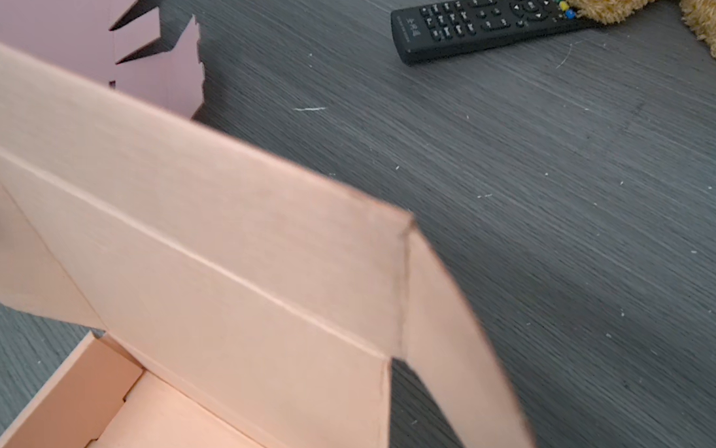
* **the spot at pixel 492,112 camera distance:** 30.3 centimeters.
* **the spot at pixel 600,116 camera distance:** 29.0 centimeters.
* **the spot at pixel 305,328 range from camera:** 8.9 centimeters.
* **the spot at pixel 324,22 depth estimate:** 37.7 centimeters.
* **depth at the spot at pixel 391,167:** 28.9 centimeters.
